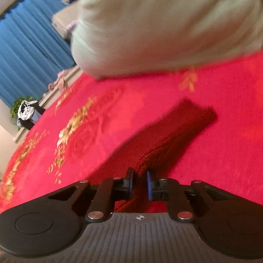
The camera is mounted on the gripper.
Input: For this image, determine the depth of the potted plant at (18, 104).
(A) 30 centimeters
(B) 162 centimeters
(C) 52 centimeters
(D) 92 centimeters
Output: B
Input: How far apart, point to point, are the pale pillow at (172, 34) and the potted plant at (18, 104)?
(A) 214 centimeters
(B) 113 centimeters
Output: A
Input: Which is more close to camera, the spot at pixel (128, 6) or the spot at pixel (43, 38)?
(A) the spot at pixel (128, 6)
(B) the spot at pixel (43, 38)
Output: A
